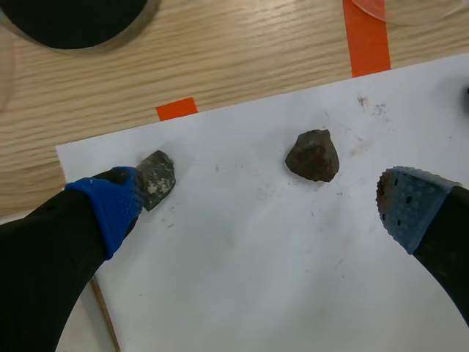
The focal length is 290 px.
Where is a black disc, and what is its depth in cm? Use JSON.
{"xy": [69, 17], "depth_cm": 13.4}
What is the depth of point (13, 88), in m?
0.145
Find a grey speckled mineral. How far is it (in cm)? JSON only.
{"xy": [155, 178], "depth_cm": 13.5}
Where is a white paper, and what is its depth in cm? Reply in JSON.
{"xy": [293, 279], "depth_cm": 16.6}
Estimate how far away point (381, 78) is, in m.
0.148
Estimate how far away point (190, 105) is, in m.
0.148
